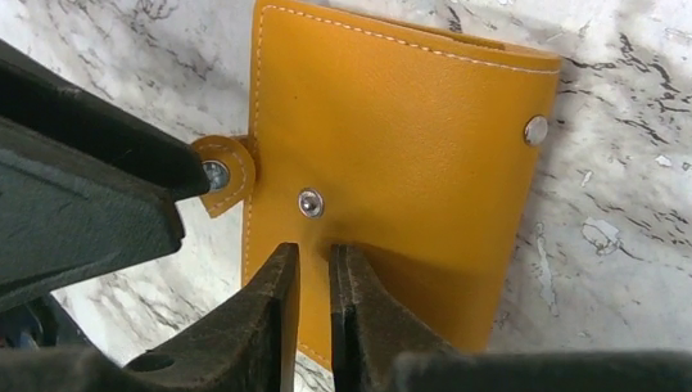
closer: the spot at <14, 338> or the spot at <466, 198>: spot at <466, 198>
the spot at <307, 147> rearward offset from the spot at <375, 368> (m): 0.08
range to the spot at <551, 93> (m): 0.12
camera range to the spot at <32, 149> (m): 0.11
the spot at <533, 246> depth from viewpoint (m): 0.14
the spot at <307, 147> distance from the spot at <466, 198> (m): 0.05
